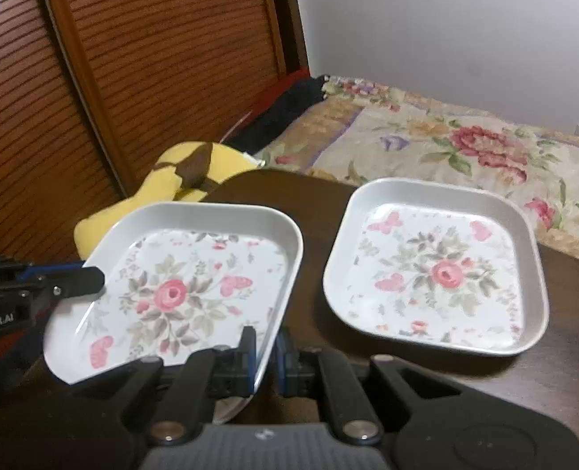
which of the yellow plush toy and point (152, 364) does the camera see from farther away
The yellow plush toy.
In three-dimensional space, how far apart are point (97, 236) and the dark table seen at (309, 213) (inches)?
11.5 inches.
